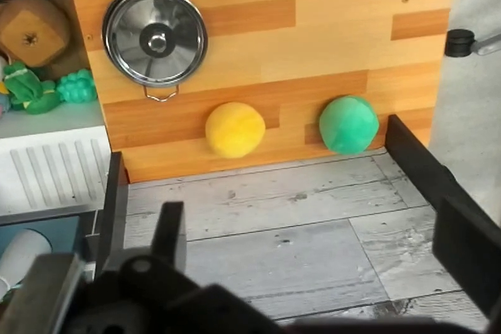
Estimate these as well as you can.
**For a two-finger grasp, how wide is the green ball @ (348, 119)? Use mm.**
63mm.

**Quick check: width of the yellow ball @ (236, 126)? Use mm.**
67mm.

